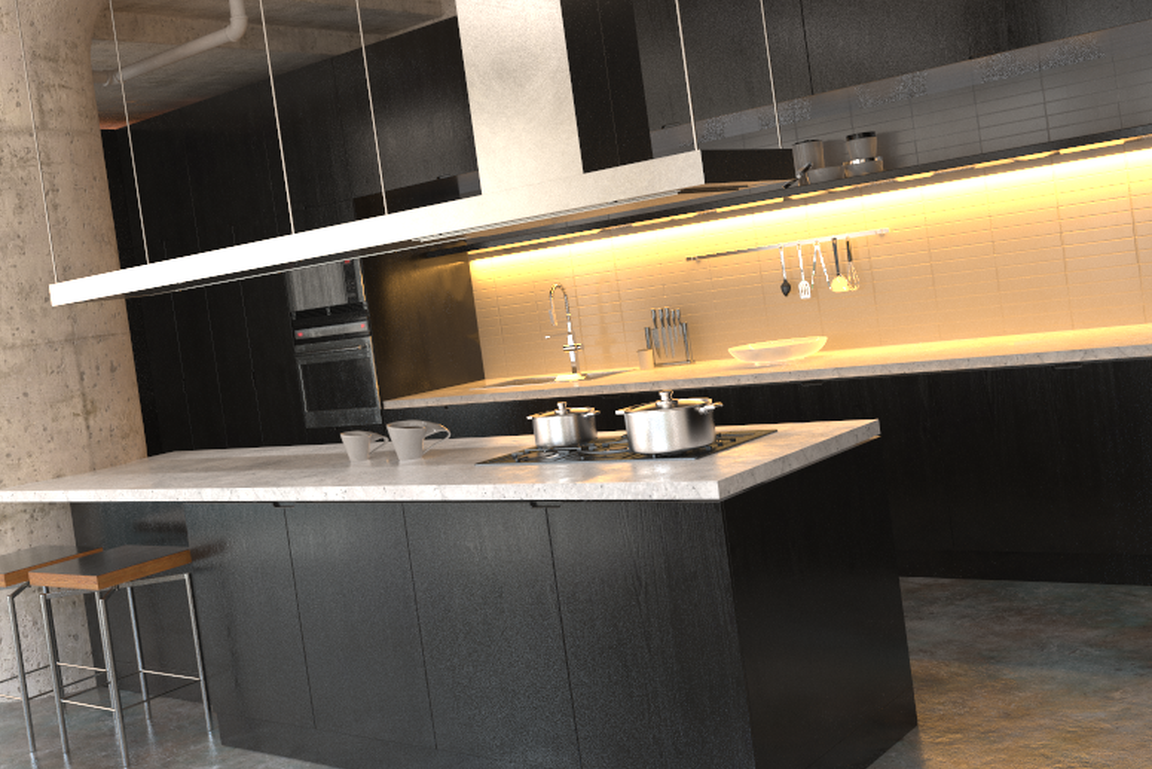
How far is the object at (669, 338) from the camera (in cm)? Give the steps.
Edges: (668, 307), (668, 362)
Real span ~ 31.1 cm
Span in pixels = 362 - 307 = 55 px
Focal length ~ 1320 px
Distance from the camera = focal length * real span / span in pixels = 1320 * 31.1 / 55 = 746.4 cm
